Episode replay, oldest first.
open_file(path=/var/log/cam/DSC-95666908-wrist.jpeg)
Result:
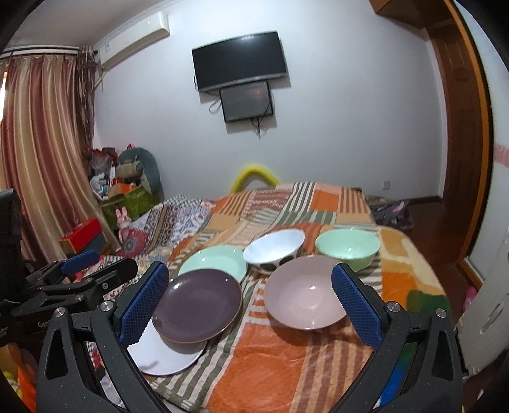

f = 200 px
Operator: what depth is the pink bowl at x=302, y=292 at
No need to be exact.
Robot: approx. 336 millimetres
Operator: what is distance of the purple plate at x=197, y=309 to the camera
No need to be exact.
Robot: approx. 339 millimetres
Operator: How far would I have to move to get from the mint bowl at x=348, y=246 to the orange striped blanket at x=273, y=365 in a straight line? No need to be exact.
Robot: approx. 303 millimetres
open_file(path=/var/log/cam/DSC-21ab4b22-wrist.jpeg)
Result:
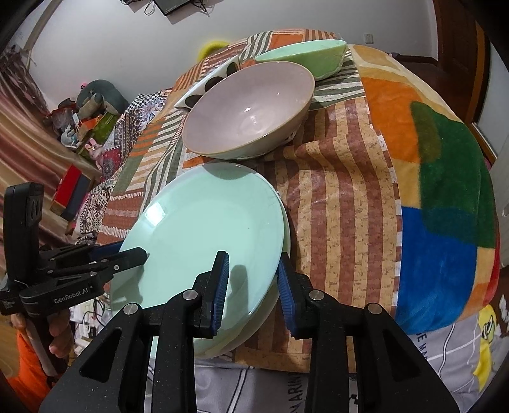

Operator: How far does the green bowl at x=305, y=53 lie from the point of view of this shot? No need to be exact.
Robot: approx. 170 millimetres
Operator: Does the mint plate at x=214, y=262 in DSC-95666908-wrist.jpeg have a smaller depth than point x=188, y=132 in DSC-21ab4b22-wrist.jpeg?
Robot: nope
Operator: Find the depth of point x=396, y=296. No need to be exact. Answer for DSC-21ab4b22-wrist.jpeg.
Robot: approx. 107 millimetres
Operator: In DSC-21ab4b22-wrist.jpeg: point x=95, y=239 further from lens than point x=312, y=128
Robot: yep
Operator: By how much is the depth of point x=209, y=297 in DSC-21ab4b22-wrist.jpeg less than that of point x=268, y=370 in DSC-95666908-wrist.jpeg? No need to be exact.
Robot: 142 millimetres
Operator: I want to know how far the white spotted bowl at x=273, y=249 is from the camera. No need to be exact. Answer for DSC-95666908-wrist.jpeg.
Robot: approx. 475 millimetres
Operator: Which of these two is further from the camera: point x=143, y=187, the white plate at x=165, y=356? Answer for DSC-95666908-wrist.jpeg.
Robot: point x=143, y=187
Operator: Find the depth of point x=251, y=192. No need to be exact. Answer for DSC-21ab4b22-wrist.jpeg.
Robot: approx. 164 millimetres
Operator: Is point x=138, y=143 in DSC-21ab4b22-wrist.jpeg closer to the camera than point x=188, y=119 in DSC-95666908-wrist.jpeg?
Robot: yep
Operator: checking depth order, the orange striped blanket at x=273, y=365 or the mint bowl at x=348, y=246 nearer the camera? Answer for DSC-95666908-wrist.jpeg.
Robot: the orange striped blanket
